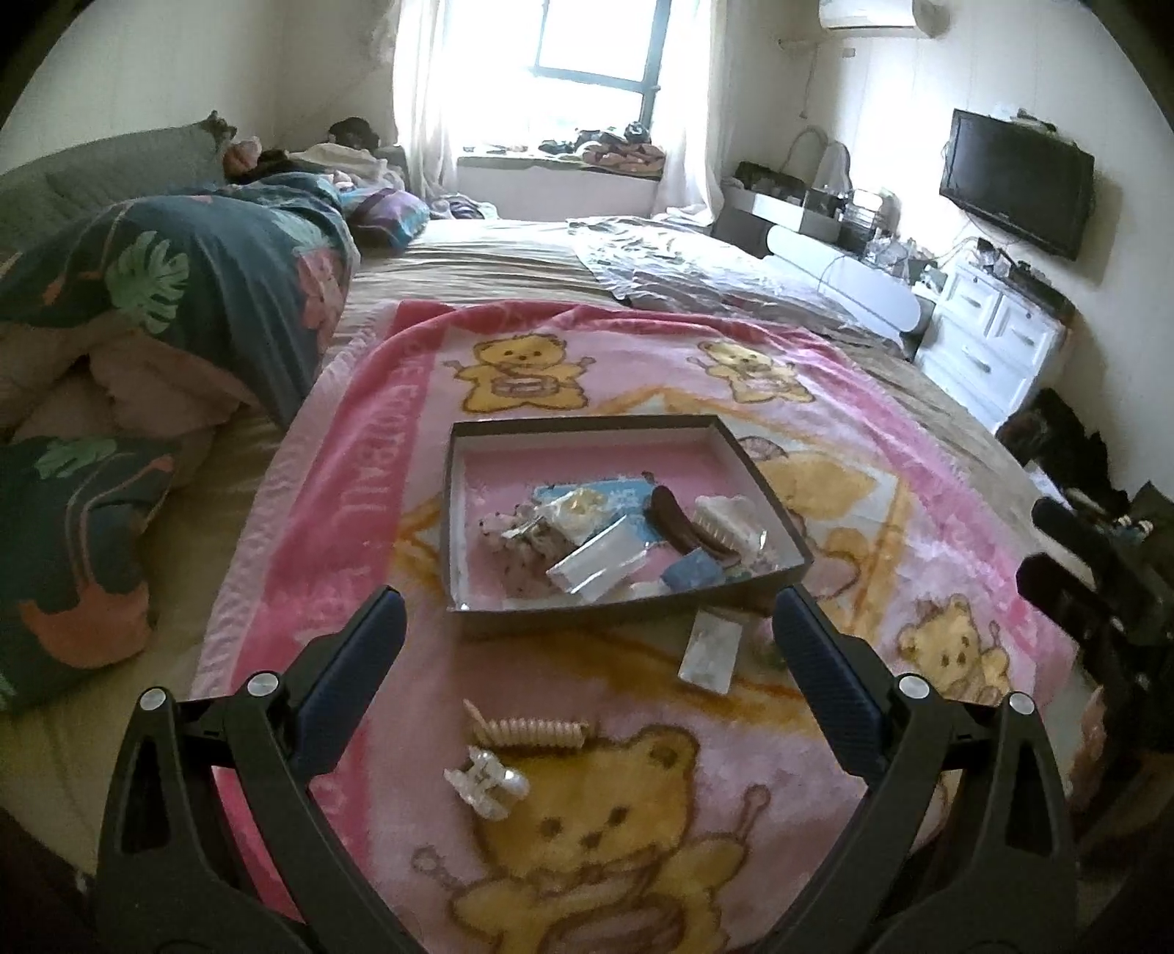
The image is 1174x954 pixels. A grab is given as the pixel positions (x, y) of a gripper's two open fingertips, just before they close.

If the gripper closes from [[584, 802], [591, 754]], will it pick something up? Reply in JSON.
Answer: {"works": false, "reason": "misses"}

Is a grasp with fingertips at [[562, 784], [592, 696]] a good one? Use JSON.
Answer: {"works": true}

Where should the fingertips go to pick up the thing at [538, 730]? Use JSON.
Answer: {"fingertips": [[464, 697], [590, 749]]}

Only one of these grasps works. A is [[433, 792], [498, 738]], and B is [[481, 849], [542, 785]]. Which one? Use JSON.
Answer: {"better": "A", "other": "slips"}

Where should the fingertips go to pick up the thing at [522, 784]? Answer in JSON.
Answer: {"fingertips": [[445, 754], [532, 818]]}

